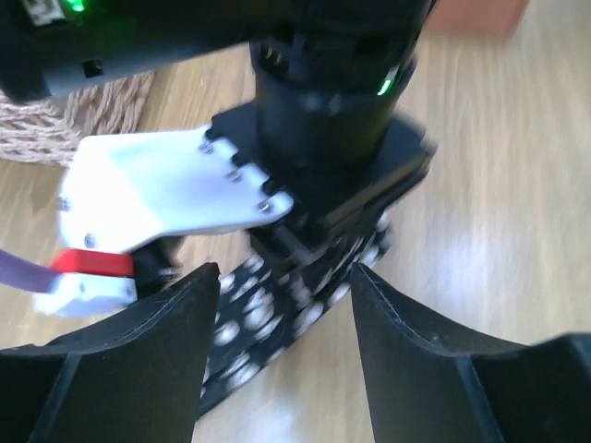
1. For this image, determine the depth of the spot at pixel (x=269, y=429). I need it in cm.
22.9 centimeters
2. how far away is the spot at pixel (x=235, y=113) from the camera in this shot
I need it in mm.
163 millimeters
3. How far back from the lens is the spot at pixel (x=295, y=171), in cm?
14.4 centimeters
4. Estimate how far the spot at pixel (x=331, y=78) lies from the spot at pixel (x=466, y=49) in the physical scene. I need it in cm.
27.0 centimeters
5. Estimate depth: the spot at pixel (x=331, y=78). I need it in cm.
11.3 centimeters
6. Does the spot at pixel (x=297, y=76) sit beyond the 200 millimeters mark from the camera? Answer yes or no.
no
